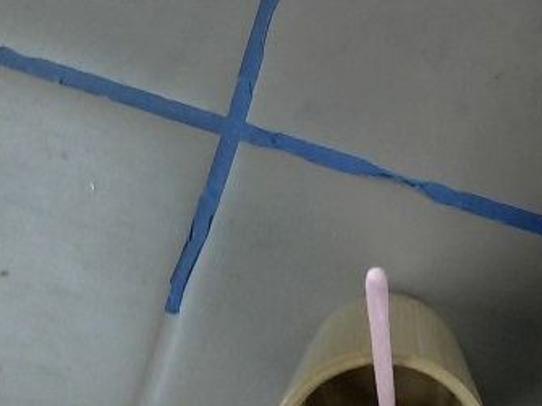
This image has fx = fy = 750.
I want to know how far the spot at (230, 393) is from the camera. [centimeters] Leave out the unit.
40.5
Distance of the spot at (118, 308) relative to the spot at (436, 207), in centimeters? Leave out the unit.
17.5
Need depth of the spot at (128, 291) from the camera. [centimeters] Leave out the unit.
41.2
Can you tell how far the spot at (432, 212) is from the camera, in centimeters? Leave out the unit.
38.0
the depth at the spot at (118, 308), in centimeters? Leave out the unit.
41.3
How far is the spot at (230, 393) to the spot at (432, 212), in centimeters? Leave out the unit.
14.2
